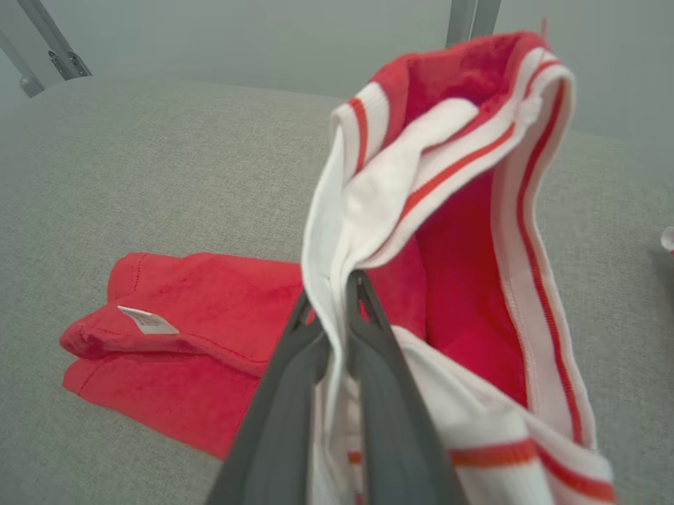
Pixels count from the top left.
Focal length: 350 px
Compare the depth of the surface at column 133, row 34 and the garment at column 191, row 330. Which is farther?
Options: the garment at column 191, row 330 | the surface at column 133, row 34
the surface at column 133, row 34
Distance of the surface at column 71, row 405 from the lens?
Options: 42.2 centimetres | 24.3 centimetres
24.3 centimetres
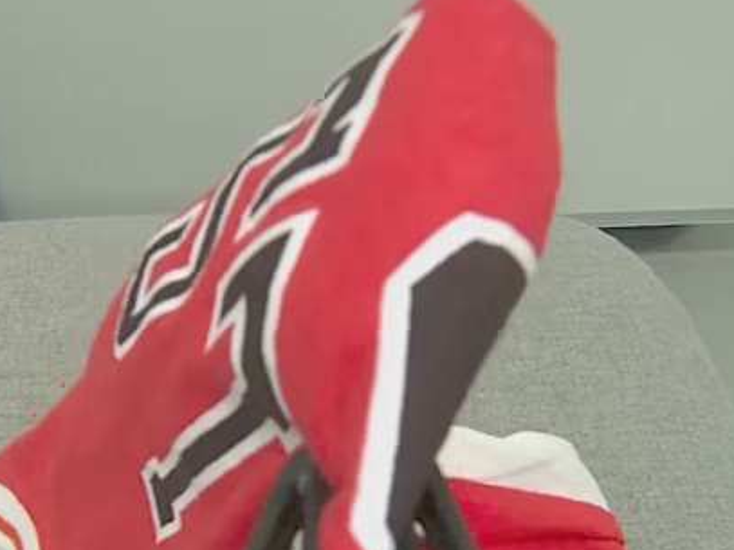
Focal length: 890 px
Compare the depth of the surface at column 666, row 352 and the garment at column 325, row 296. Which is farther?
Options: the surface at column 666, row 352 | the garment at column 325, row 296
the surface at column 666, row 352
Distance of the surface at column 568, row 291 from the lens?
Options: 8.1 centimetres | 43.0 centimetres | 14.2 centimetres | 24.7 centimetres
43.0 centimetres
